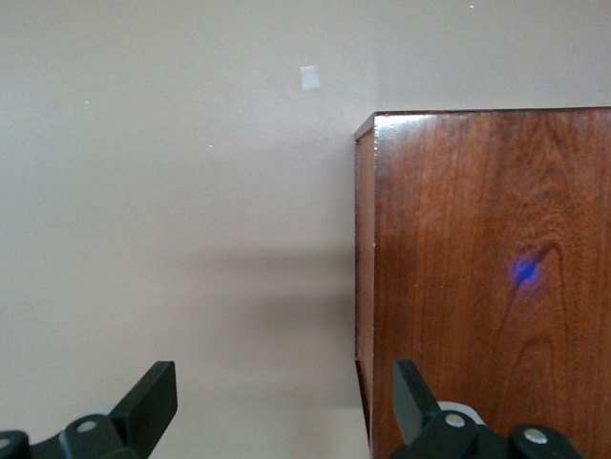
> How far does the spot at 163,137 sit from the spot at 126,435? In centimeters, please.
47.4 centimeters
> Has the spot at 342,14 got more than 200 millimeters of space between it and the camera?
yes
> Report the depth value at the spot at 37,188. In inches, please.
21.2 inches
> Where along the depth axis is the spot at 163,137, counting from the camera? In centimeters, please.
52.0 centimeters
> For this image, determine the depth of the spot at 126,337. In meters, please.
0.573 meters
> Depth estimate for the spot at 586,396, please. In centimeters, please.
34.7 centimeters
